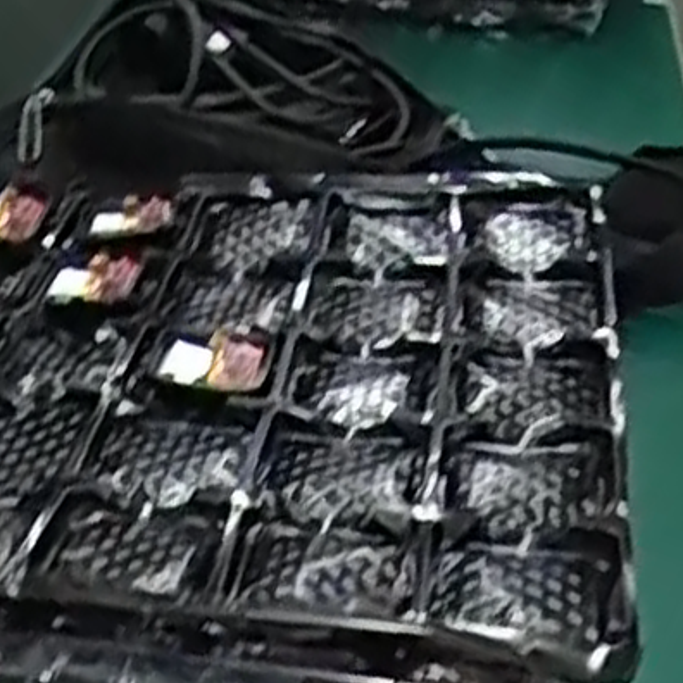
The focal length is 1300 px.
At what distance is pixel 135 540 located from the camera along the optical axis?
38.6 cm

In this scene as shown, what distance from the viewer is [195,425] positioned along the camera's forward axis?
0.437 m

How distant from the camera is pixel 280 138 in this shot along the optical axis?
609 mm

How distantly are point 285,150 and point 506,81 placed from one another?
464 millimetres

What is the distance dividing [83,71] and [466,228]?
0.784 feet

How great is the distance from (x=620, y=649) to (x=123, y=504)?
0.510 feet

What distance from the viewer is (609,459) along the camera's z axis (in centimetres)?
41.4

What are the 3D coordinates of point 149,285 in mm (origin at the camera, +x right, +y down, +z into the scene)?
(-76, -22, 510)

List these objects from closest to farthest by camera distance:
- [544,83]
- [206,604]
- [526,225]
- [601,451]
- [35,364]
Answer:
[206,604], [601,451], [35,364], [526,225], [544,83]

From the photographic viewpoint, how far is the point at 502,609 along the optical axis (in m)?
0.360

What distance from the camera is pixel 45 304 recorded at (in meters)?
0.498

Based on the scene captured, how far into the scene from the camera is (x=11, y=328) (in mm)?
485

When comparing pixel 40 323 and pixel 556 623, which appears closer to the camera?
pixel 556 623

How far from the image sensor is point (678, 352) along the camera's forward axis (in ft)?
1.975

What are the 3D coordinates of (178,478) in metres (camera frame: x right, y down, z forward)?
(-0.052, 0.044, 0.412)

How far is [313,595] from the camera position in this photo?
359 mm

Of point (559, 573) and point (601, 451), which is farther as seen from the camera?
point (601, 451)

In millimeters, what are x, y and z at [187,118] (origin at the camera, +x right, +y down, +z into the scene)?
(-74, -107, 619)

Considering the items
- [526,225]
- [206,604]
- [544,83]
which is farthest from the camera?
[544,83]

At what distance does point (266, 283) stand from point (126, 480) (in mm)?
131

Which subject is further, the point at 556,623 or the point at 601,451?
the point at 601,451

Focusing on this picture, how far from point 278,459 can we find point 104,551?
71 mm
